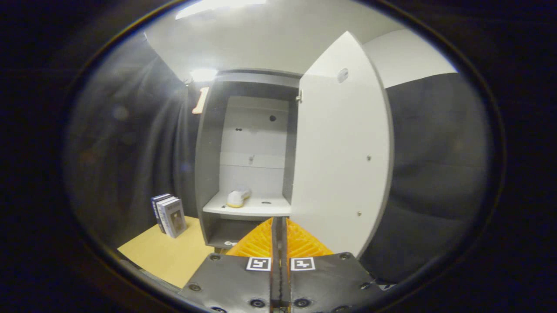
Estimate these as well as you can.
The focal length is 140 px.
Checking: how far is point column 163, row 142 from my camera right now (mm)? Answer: 752 mm.
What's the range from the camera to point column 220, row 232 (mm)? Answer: 544 mm.
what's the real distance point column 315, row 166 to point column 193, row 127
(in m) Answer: 0.921 m.
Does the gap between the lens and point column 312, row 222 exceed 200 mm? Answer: Yes.
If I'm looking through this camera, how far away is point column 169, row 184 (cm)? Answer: 81.6 cm.
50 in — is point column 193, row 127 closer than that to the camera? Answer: Yes.
